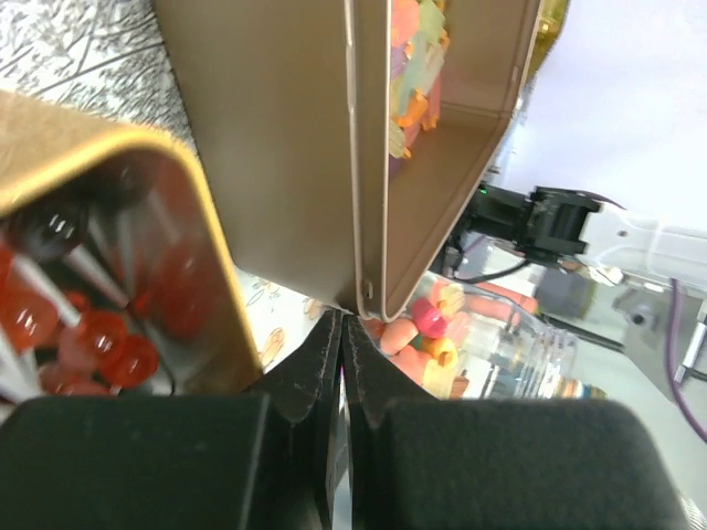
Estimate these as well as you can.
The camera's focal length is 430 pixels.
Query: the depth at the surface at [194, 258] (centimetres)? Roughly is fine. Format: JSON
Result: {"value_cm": 8}
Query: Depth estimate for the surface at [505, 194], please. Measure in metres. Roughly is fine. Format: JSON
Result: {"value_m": 0.53}
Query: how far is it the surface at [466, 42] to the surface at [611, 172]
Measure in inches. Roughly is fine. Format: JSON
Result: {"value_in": 25}
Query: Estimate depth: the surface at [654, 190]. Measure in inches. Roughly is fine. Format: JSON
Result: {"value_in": 29}
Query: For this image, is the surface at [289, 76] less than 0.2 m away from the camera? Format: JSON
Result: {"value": true}
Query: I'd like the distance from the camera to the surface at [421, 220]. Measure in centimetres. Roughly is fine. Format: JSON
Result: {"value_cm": 20}
